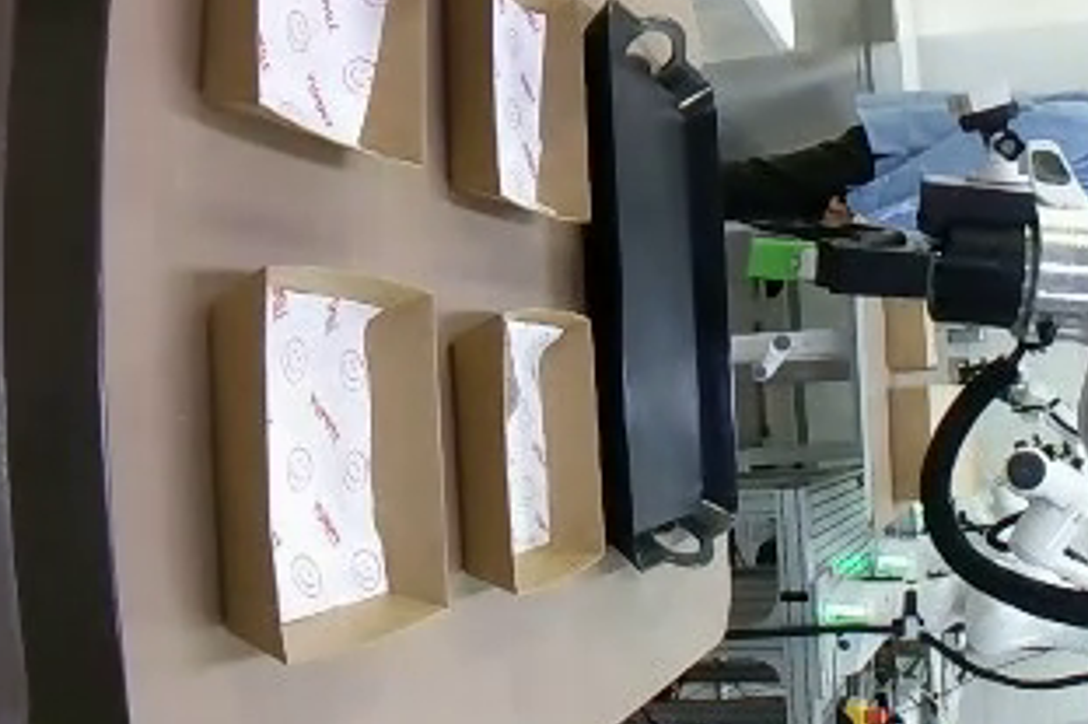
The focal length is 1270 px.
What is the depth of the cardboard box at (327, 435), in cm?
53.0
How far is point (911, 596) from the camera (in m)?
2.809
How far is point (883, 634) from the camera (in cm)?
267.3
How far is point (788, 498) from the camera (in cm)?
246.0
